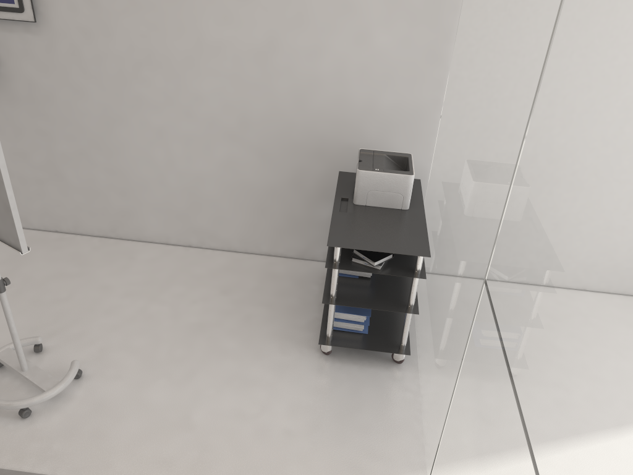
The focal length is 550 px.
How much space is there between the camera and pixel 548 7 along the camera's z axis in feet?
5.50

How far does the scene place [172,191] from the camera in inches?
165

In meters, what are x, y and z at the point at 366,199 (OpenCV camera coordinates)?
(0.31, -0.24, 3.40)

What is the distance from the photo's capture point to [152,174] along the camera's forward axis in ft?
13.6

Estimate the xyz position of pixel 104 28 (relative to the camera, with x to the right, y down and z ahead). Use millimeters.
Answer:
(-1396, -1376, 3604)

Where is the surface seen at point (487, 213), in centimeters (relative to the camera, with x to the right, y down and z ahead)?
(67, -9, 214)

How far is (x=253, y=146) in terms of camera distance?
3.93m

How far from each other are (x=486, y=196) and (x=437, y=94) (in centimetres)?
161

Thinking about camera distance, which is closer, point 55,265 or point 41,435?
point 41,435

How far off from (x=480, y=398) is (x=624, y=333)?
1009 millimetres

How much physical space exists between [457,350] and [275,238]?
2191 mm

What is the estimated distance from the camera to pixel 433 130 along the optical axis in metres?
3.73

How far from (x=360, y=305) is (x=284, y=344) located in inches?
25.4

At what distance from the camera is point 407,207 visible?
3399 mm

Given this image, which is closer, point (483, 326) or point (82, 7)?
point (483, 326)

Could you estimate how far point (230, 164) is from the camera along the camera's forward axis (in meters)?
4.02

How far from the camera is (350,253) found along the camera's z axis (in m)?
3.21

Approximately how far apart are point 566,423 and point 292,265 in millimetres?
3170

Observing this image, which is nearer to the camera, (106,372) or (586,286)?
(586,286)

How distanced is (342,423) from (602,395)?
213cm

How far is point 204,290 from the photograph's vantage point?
3.97 m

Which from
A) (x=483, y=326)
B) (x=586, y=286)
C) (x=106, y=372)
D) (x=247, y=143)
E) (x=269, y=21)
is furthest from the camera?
(x=247, y=143)

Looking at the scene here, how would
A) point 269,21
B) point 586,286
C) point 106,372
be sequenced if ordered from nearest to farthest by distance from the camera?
point 586,286
point 106,372
point 269,21
